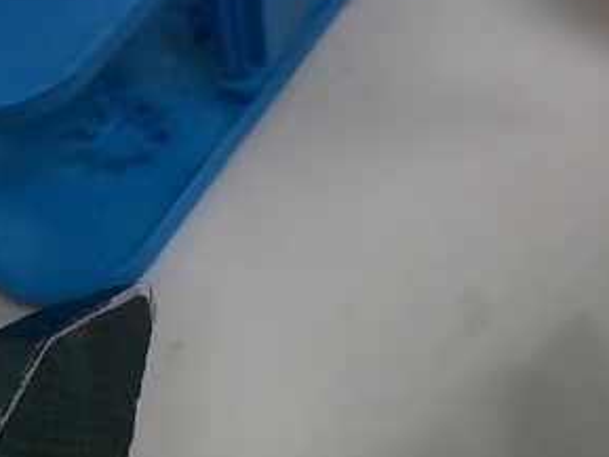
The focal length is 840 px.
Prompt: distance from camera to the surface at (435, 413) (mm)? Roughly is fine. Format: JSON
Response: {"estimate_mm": 120}

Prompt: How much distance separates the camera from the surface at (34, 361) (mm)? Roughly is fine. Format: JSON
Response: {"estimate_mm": 72}

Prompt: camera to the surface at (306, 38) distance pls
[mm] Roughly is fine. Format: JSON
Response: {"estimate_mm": 162}

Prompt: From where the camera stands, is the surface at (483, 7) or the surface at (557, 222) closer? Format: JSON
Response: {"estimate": "surface at (557, 222)"}

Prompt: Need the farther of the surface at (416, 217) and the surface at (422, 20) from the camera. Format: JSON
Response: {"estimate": "surface at (422, 20)"}

